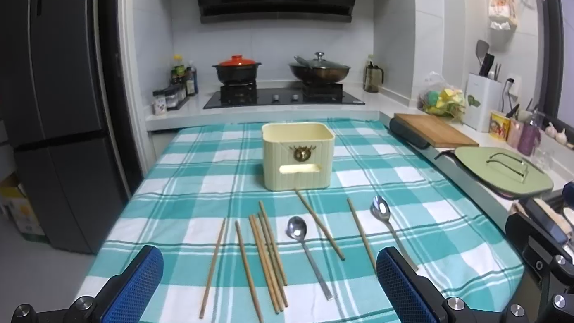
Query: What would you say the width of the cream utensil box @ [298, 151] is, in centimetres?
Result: 15.5 cm
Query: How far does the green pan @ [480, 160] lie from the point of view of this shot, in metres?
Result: 0.532 m
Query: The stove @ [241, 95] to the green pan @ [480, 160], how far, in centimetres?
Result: 104.1 cm
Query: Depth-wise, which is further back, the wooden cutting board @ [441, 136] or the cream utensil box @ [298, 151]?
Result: the wooden cutting board
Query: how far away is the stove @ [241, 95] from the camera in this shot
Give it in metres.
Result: 1.194 m
